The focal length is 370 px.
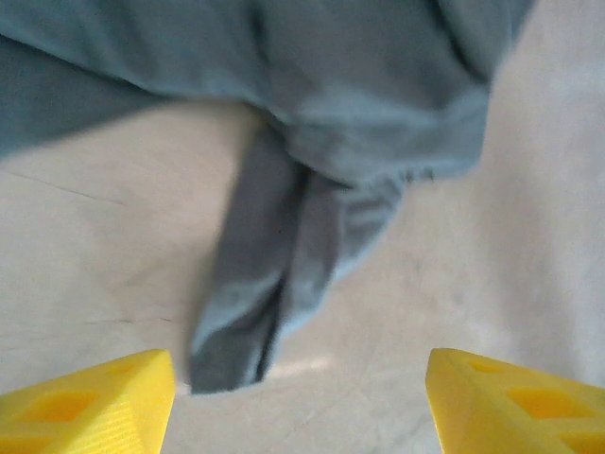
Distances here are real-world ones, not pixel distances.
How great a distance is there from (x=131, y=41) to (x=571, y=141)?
0.413 metres

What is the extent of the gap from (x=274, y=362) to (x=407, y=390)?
4.79 inches

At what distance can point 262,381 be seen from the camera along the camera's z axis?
0.758 feet

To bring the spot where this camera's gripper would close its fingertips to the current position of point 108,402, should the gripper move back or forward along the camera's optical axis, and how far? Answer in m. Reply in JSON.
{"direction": "back", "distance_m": 0.028}

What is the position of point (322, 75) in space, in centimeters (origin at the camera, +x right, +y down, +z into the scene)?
(1.3, -7.5, 18.1)

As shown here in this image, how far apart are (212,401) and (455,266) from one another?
219 millimetres

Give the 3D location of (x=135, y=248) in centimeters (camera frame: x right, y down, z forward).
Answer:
(-9.2, 1.1, 21.0)

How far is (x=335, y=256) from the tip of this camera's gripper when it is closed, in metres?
0.143

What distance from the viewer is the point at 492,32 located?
183 millimetres

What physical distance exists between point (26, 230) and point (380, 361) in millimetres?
246

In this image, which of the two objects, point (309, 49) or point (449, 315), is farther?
point (449, 315)

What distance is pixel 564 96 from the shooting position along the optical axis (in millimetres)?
371

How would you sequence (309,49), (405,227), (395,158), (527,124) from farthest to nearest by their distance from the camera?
(527,124) → (405,227) → (395,158) → (309,49)

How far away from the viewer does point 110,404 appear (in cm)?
6.4

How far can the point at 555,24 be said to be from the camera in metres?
0.361

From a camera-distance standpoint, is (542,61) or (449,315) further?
(542,61)

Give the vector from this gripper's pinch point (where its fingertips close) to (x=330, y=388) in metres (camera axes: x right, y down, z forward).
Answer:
(0.023, 0.080, 0.174)

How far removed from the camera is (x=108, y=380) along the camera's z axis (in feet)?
0.239

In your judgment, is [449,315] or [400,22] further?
[449,315]

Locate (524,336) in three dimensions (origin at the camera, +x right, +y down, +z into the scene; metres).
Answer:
(0.219, 0.104, 0.355)

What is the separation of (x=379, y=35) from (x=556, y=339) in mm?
361

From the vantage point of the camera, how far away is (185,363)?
223 mm

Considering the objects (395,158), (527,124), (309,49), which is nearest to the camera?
(309,49)

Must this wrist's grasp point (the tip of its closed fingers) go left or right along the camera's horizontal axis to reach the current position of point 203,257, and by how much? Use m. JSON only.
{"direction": "left", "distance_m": 0.058}

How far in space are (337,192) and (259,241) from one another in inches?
2.28

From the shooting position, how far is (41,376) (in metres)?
0.193

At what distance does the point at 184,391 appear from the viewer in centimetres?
22.5
